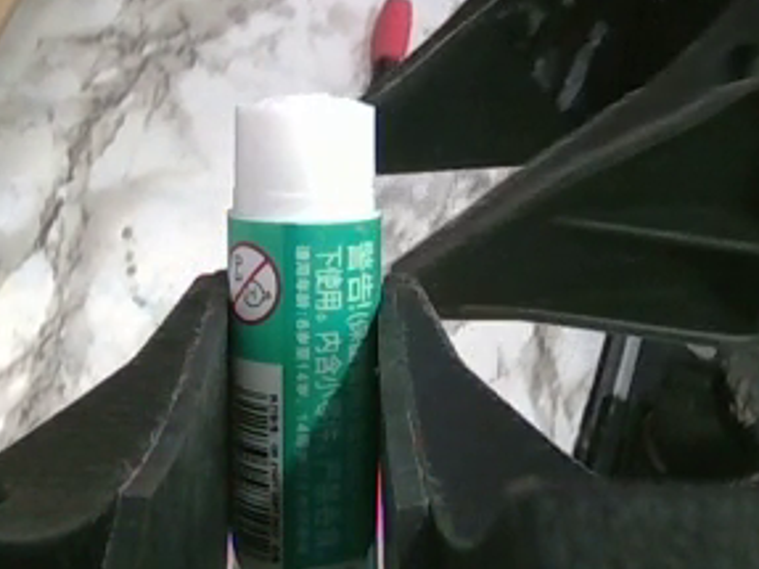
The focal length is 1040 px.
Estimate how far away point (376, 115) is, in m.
0.247
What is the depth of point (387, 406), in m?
0.096
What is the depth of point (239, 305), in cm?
12.7
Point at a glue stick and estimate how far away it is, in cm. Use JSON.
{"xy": [305, 215], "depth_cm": 12.3}
